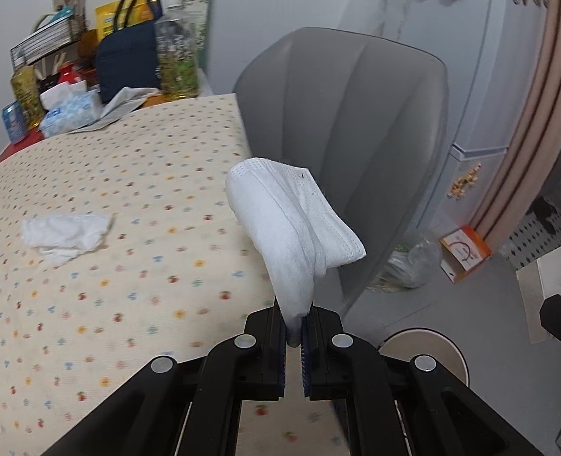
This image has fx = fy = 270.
> Along the viewing direction, how far away is the white face mask seen at column 290, row 222 in cm? A rough figure will do.
11 cm
> How far is the spot at column 220, row 239 to the white face mask seen at column 290, row 222 in cm? A rough figure will do.
14 cm
> how far between the spot at column 270, row 205 and the spot at column 364, row 226
Answer in cm. A rough figure will do.
39 cm
